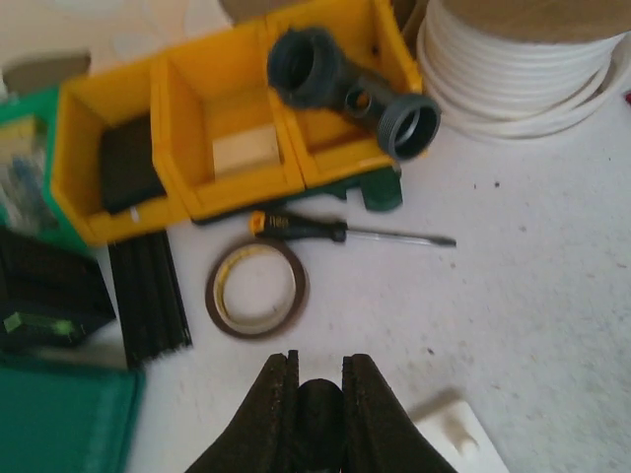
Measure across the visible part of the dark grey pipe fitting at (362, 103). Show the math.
Actual span ≈ 15.5 cm
Edge pixels: (273, 45), (427, 146)
Apparent span = sqrt((427 - 273)^2 + (146 - 45)^2) = 184 px
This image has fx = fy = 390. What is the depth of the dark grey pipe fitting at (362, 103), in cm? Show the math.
Depth = focal length * actual span / apparent span = 390 * 15.5 / 184 = 32.9 cm
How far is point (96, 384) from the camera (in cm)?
33.0
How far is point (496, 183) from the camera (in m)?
0.365
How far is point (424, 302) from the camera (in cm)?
34.4
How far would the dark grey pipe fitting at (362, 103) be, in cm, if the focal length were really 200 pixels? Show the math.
Depth = focal length * actual span / apparent span = 200 * 15.5 / 184 = 16.8 cm
